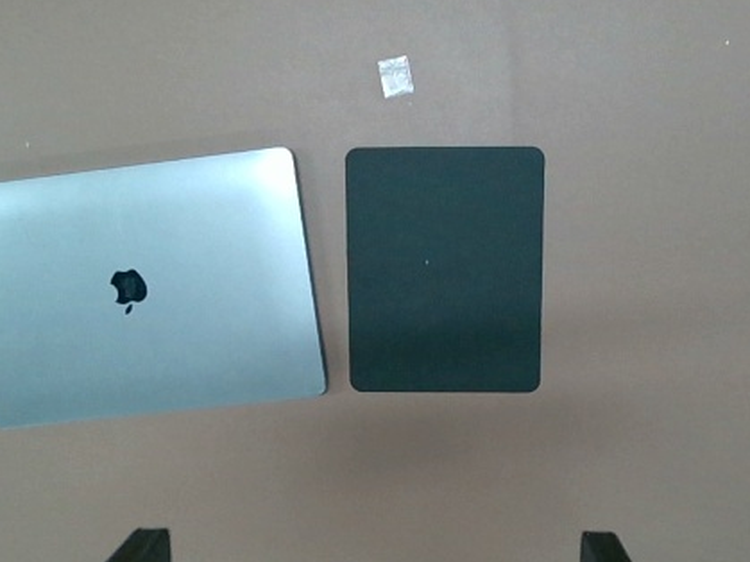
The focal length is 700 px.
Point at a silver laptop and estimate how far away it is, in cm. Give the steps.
Position in the image: (126, 290)
Edges: (117, 169), (148, 413)
Apparent size = sqrt((148 - 117)**2 + (413 - 169)**2) = 246 px
True size ~ 21.1 cm
Depth = focal length * true size / apparent size = 700 * 21.1 / 246 = 60.0 cm
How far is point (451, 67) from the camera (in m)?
0.56
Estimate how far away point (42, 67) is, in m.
0.57
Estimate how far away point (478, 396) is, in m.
0.60
